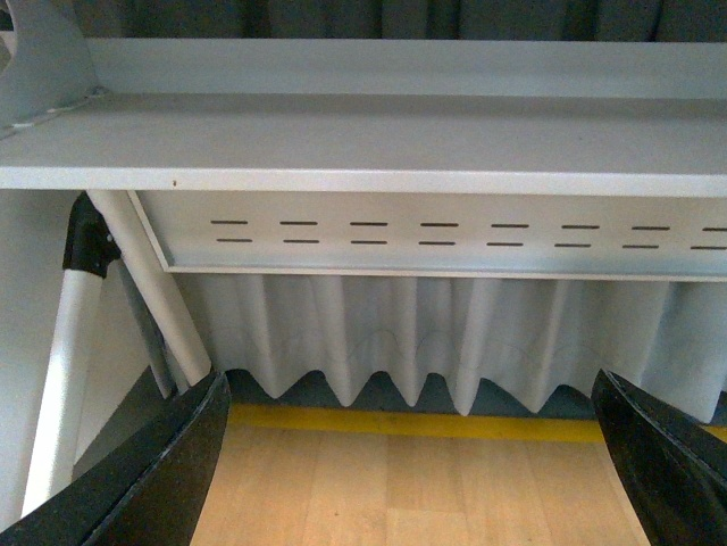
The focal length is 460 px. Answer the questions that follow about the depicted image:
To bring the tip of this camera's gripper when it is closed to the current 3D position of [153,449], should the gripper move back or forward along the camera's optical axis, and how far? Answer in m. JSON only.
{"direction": "back", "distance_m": 0.028}

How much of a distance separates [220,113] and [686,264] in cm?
62.2

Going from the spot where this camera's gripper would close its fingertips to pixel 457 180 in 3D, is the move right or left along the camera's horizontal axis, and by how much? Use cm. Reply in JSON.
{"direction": "right", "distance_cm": 6.1}

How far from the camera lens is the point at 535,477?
2.309ft

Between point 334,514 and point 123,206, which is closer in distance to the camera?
point 123,206

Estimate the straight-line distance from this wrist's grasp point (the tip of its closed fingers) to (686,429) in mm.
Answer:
53

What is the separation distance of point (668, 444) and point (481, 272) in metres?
0.543

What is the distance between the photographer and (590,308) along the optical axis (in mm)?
691

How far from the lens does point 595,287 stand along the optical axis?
2.208 ft

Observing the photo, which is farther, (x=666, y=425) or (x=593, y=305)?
(x=593, y=305)

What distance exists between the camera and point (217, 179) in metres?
0.343

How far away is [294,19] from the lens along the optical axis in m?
0.550

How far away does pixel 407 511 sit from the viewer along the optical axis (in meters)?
0.658

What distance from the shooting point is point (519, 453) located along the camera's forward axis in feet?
2.428

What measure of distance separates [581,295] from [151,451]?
0.707 metres

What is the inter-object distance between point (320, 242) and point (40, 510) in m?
0.535

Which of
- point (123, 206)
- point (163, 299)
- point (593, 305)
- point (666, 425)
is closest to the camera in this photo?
point (666, 425)

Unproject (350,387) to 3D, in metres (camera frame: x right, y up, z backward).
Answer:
(-0.022, -0.183, -0.773)

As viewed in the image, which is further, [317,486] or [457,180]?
[317,486]

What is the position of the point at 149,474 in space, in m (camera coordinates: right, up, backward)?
(-0.033, -0.030, -0.070)

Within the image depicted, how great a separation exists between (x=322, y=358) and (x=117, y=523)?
0.743 m

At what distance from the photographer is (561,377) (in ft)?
2.537

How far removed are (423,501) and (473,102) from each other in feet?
1.829

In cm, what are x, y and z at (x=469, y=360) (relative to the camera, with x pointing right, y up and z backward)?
(16.5, -12.4, -70.2)

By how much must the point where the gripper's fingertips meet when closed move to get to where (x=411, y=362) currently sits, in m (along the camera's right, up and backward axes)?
(0.069, -0.111, -0.626)

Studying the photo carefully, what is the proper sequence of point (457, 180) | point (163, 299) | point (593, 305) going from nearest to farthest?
point (457, 180), point (163, 299), point (593, 305)

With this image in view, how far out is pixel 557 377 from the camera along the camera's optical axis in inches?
30.43
